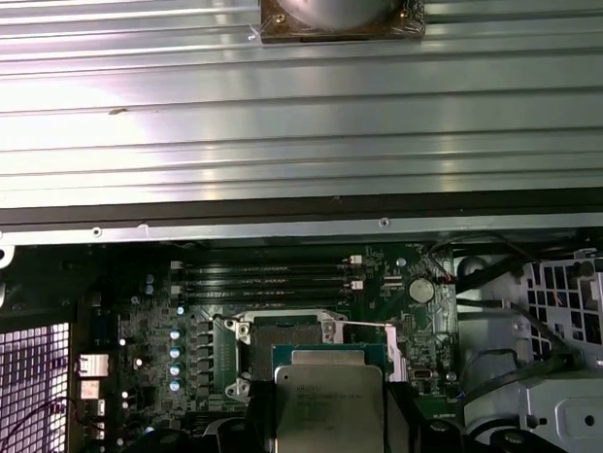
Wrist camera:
1. Check whether the spot at 18,275 lies at a greater depth than the spot at 534,164.
No.
2. which is nearer, the cpu at 330,409 or the spot at 446,276
The cpu at 330,409.
3. Is the spot at 278,354 farther from the camera than the spot at 545,80, or is it the other way around?
The spot at 545,80.
4. How far is the spot at 534,164 located from the cpu at 330,409?
327 mm.
5. Which one's nearer, the spot at 200,275 or the spot at 357,365?
The spot at 357,365.
